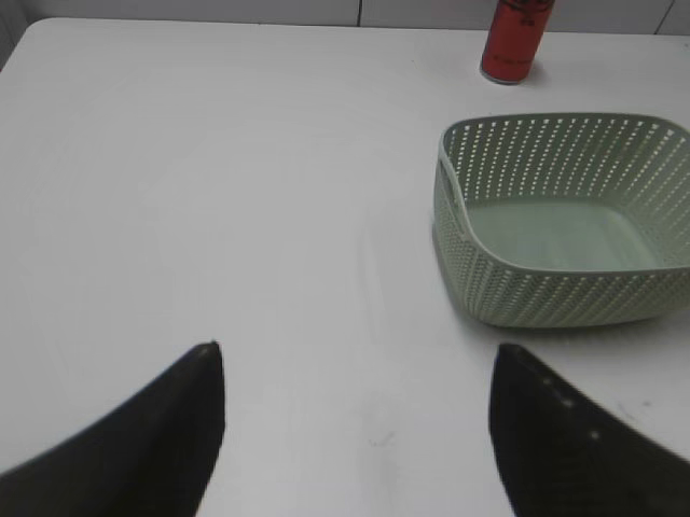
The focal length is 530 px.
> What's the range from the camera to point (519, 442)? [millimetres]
102 mm
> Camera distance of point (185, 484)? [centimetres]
9.7 cm
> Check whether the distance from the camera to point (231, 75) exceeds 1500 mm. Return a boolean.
false
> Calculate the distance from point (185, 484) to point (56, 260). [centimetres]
38.7 cm
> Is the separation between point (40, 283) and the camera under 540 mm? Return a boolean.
true
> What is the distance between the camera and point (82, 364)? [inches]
14.5 in
